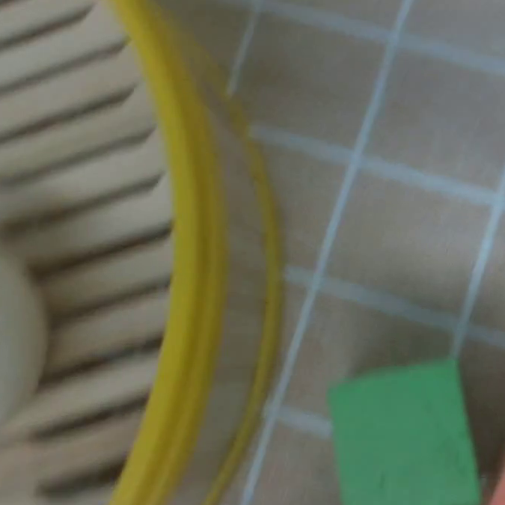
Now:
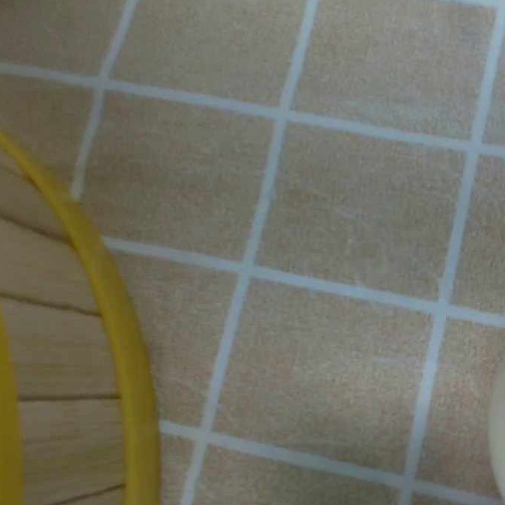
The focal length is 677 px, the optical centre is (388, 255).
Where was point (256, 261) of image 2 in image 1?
[364, 151]
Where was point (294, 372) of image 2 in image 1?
[387, 235]
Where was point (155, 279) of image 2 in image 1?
[288, 159]
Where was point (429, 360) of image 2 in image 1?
[488, 235]
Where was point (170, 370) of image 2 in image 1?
[297, 226]
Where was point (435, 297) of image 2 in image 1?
[495, 190]
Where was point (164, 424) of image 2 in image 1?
[288, 269]
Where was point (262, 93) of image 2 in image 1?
[376, 21]
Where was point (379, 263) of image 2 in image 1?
[457, 161]
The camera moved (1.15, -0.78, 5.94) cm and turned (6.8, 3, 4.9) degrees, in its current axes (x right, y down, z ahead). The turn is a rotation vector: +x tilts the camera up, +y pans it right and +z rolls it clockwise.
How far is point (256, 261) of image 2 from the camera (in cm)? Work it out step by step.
In image 1: (364, 151)
Lens distortion: small
Corrected for the turn = (364, 151) rotated by (-6.8, -3, -4.9) degrees = (324, 236)
Parallax in x = 324 − 256 = 68 px
Pixels from centre = 324 − 388 = -64 px
Depth = (focal length × move right − pixels from centre × move ahead) ÷ parallax = (677 × 1.15 − (-64) × 5.94) ÷ 68 = (778.55 − (-380.16)) ÷ 68 = 1158.71 ÷ 68 = 17.0 cm
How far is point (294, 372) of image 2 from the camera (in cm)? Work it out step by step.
In image 1: (387, 235)
Lens distortion: small
Corrected for the turn = (387, 235) rotated by (-6.8, -3, -4.9) degrees = (353, 317)
Parallax in x = 353 − 294 = 59 px
Pixels from centre = 353 − 388 = -35 px
Depth = (focal length × move right − pixels from centre × move ahead) ÷ parallax = (677 × 1.15 − (-35) × 5.94) ÷ 59 = (778.55 − (-207.9)) ÷ 59 = 986.45 ÷ 59 = 16.7 cm
